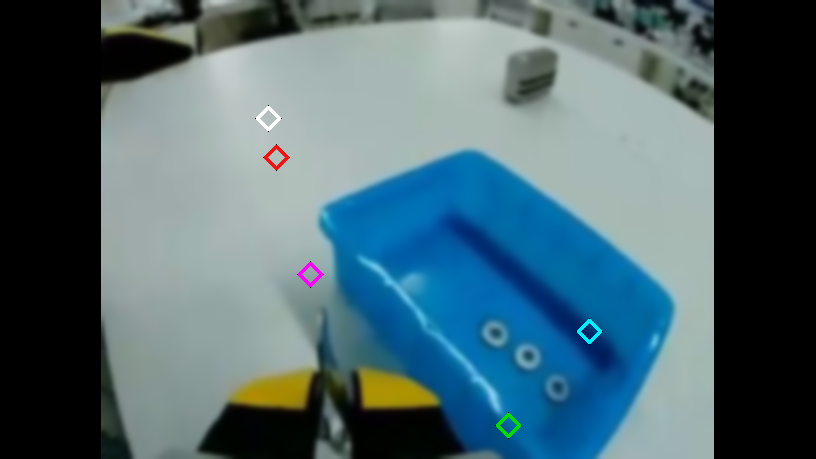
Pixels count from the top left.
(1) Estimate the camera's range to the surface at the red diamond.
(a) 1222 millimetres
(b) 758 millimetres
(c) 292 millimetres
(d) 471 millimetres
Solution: c
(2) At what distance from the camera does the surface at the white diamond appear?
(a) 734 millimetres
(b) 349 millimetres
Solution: b
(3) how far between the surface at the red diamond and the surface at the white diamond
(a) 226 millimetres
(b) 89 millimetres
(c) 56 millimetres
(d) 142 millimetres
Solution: b
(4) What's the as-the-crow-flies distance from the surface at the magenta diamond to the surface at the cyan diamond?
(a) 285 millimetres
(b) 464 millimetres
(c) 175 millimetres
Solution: c
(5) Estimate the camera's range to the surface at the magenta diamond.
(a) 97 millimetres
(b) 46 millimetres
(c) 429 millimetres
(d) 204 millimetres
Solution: d
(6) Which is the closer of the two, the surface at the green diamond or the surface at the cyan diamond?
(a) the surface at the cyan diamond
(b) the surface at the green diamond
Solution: b
